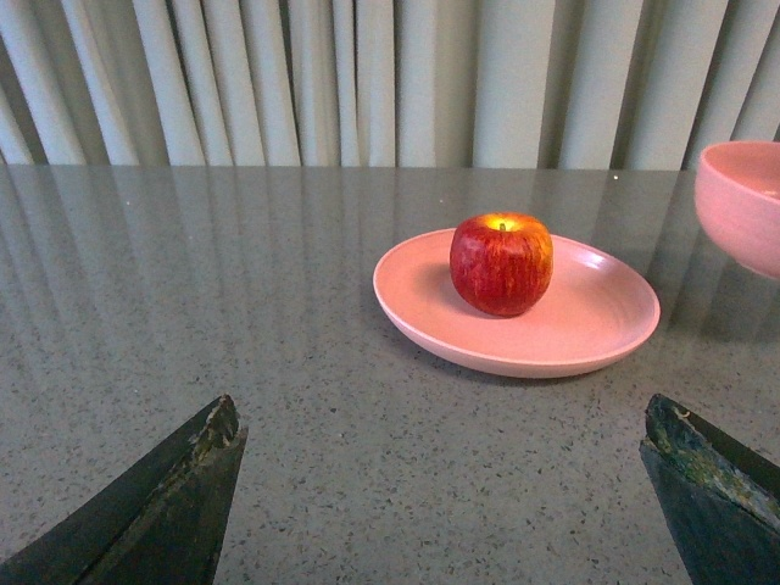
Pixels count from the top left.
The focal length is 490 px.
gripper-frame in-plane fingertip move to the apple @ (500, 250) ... right 6.2 cm, then down 5.8 cm
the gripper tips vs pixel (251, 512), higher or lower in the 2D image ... higher
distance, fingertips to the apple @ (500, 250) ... 22.3 cm
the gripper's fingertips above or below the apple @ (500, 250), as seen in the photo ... below
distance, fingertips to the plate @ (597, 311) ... 28.7 cm
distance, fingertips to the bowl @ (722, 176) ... 28.8 cm
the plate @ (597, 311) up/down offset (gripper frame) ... down 11.4 cm
